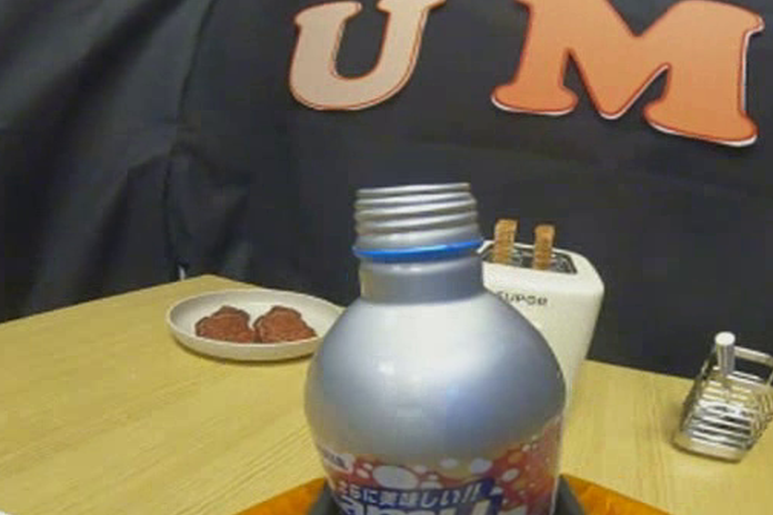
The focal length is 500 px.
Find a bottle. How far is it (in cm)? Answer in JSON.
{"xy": [431, 376], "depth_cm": 10.2}
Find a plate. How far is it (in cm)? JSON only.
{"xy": [255, 299], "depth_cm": 61.8}
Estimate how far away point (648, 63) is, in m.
0.563
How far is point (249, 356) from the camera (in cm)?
45.9
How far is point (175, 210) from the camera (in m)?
0.773
